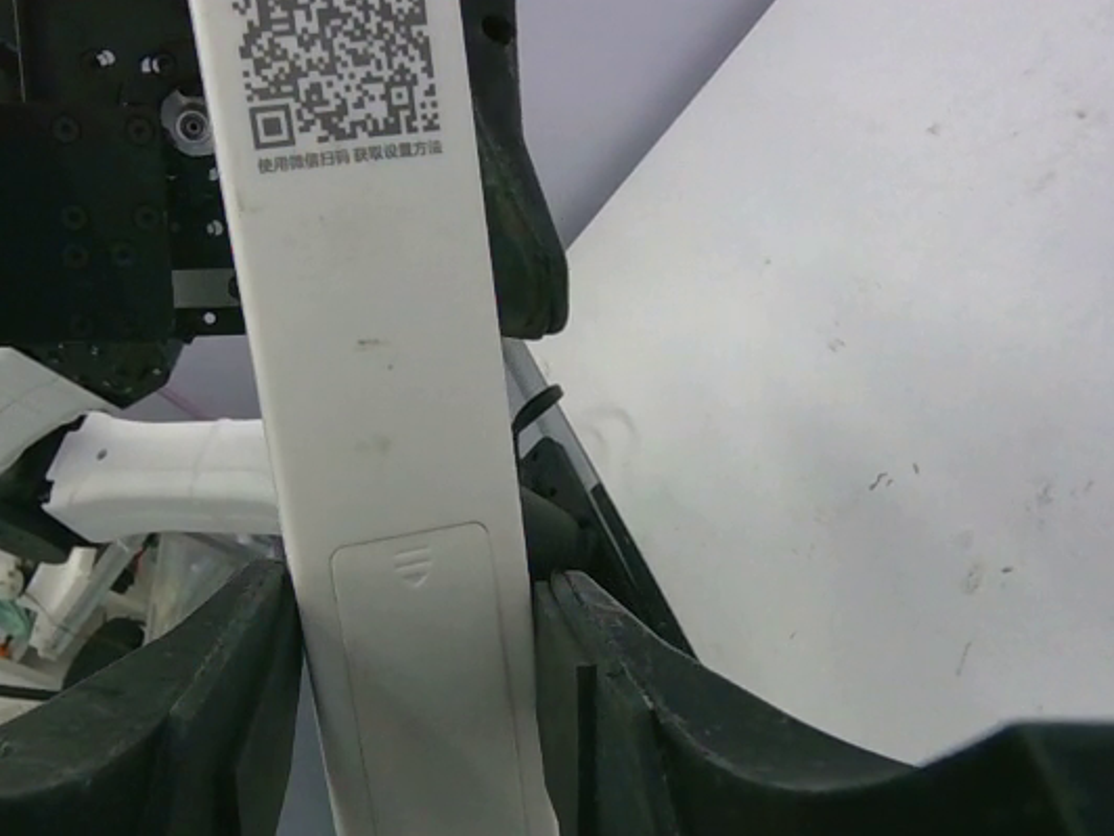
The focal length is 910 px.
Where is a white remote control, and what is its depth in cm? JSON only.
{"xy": [329, 47], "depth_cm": 11.9}
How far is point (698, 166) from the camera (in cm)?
59.6
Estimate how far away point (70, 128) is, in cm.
18.9
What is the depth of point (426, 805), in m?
0.145
